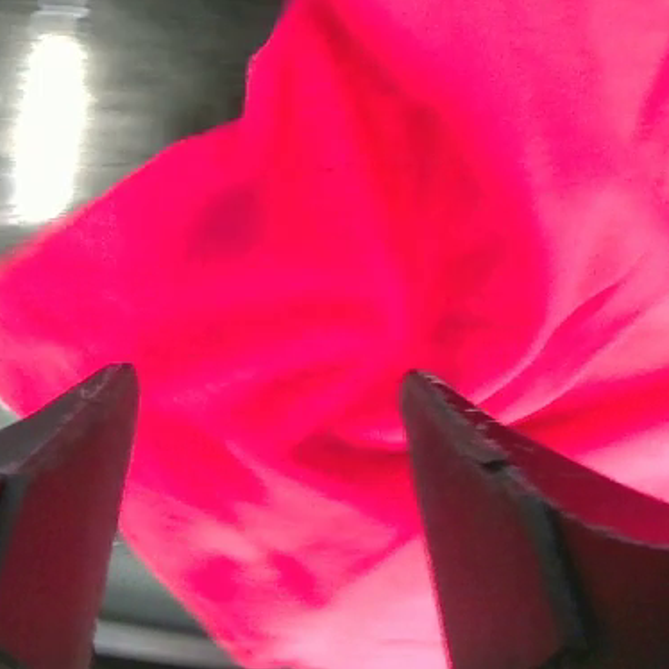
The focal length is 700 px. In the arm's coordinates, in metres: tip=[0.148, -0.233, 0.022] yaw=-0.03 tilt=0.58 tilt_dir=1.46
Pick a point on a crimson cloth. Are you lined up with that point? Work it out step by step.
Crimson cloth: pixel (530, 167)
Spot straight below the gripper: (265, 375)
Offset right in the picture ≈ 0.056 m
Offset up in the picture ≈ 0.048 m
Picture right, in the arm's axes = (cos(yaw), sin(yaw)) = (cos(-0.03), sin(-0.03)) = (1.000, -0.030)
Picture up, in the arm's axes = (-sin(yaw), cos(yaw)) = (0.030, 1.000)
Move = offset right × picture right + offset up × picture up = 0.056 × (1.000, -0.030) + 0.048 × (0.030, 1.000) = (0.057, 0.046) m
Target = tip + move = (0.148, -0.233) + (0.057, 0.046) = (0.205, -0.187) m
Distance to move = √(0.057² + 0.046²) = 0.073 m
Lined up (within 0.02 m)? 0.073 ≥ 0.02, so no
